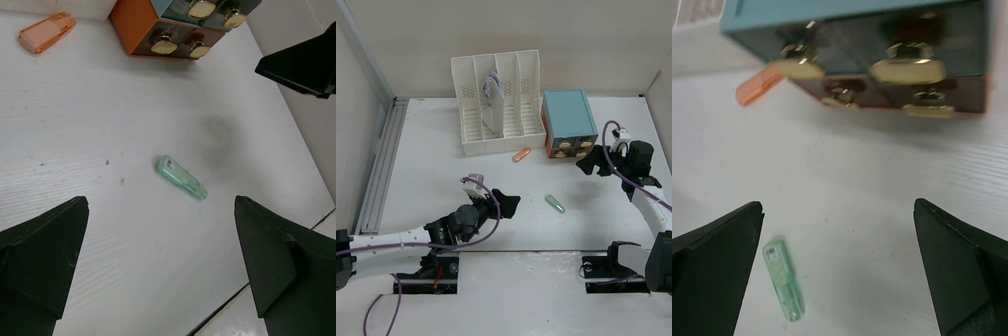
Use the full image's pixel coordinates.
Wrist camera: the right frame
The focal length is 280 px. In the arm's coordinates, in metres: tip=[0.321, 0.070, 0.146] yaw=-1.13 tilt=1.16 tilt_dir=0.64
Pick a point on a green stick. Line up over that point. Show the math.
Green stick: pixel (783, 291)
Going straight down, the gripper lands at: (899, 218)
Error right in the image ≈ -0.123 m
Error up in the image ≈ -0.069 m
Image right, in the arm's axes = (cos(yaw), sin(yaw)) = (cos(-1.13), sin(-1.13)) = (0.427, -0.904)
Image up, in the arm's axes = (-sin(yaw), cos(yaw)) = (0.904, 0.427)
Move = error right × image right + error up × image up = -0.123 × (0.427, -0.904) + (-0.069) × (0.904, 0.427) = (-0.115, 0.082) m
Target = tip + move = (0.321, 0.070) + (-0.115, 0.082) = (0.206, 0.152) m
Length of the move = √((-0.115)² + 0.082²) = 0.141 m
Lined up before the move (within 0.02 m)? 0.141 ≥ 0.02, so no
